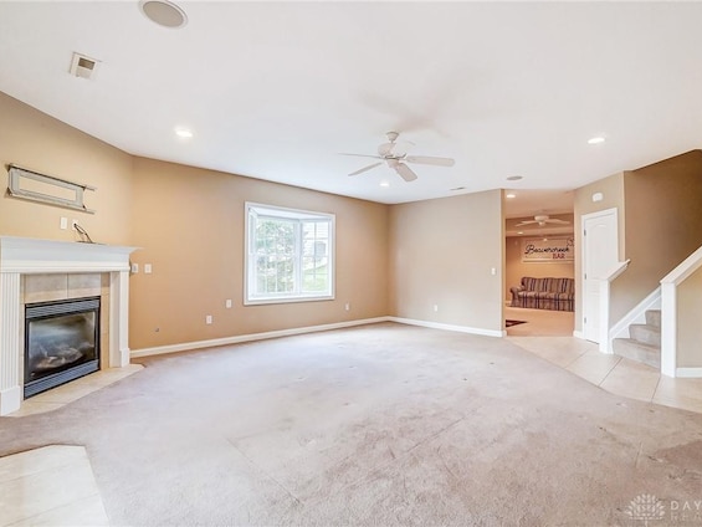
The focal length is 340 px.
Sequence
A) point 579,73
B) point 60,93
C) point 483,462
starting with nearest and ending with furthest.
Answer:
point 483,462 → point 579,73 → point 60,93

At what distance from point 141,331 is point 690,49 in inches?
233

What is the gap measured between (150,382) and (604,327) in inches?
227

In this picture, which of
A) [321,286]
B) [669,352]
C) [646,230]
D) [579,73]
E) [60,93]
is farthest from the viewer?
[321,286]

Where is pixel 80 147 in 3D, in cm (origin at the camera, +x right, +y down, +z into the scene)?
(-286, -123, 375)

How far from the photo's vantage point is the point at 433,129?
3.40 meters

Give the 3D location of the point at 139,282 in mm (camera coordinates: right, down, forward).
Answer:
(-2727, 250, 4557)

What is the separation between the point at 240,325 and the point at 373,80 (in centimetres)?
414

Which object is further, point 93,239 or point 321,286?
point 321,286

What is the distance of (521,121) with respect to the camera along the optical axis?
316 cm

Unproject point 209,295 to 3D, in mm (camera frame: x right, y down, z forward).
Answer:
(-2062, 465, 5094)

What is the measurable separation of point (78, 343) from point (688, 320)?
6655mm

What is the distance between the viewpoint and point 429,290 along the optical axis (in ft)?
22.4

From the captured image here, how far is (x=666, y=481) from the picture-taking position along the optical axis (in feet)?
5.87

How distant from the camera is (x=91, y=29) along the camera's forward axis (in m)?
2.14

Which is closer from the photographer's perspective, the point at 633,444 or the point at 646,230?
the point at 633,444

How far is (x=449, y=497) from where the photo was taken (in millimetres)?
1711

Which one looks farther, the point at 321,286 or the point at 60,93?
the point at 321,286

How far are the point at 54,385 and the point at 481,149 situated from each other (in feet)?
16.8

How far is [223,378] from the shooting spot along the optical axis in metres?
3.65

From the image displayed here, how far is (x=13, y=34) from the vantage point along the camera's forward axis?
2.24 meters

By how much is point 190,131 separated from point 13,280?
2.01m

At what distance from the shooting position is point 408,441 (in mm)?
2276
